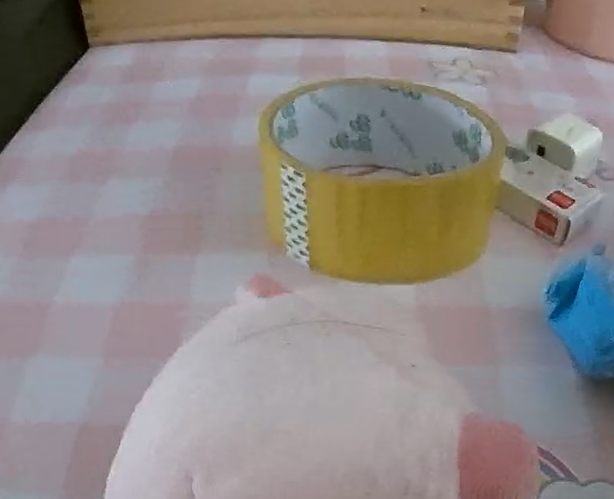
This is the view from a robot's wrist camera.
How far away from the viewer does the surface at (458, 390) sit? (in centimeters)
10.0
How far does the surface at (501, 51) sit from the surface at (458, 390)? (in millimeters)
353
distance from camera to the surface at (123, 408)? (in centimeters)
19.5
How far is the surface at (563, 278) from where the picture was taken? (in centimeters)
20.4
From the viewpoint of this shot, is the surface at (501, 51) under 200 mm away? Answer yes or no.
No
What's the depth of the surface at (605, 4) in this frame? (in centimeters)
38.3
